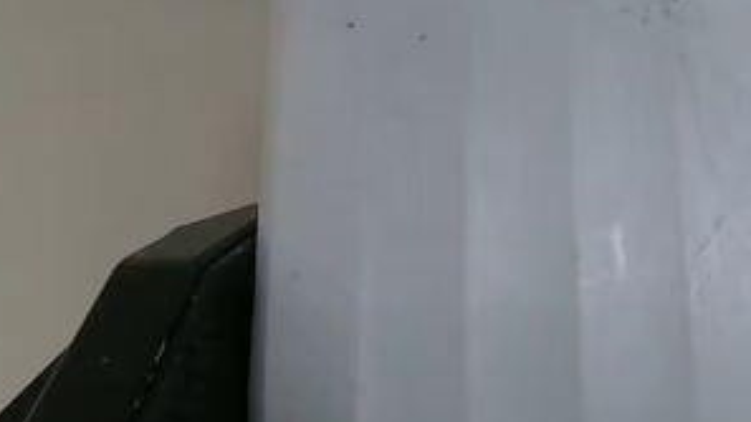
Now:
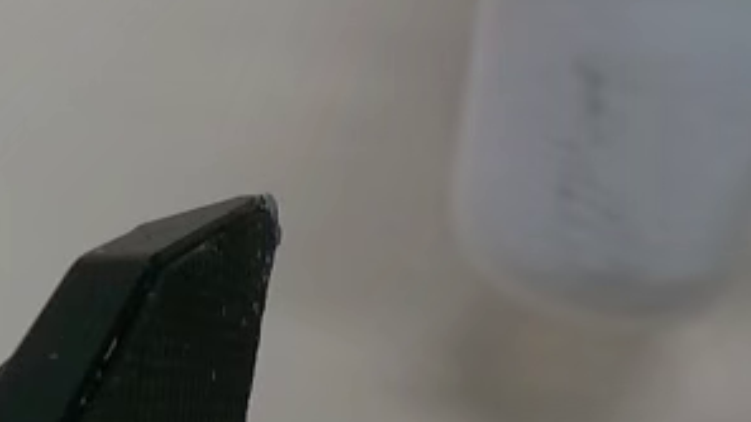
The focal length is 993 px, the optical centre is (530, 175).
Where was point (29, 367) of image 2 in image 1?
on the gripper
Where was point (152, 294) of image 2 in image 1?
on the gripper
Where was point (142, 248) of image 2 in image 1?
on the gripper
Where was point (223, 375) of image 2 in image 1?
on the gripper
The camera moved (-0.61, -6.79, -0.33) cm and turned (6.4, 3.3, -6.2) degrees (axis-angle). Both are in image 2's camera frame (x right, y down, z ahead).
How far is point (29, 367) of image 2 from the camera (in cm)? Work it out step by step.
Same point in image 1: it moves with the camera, so can't triangulate
Depth by eye ≈ 6.5 cm
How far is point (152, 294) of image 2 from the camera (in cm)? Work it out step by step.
Same point in image 1: it moves with the camera, so can't triangulate
Depth by eye ≈ 7.2 cm
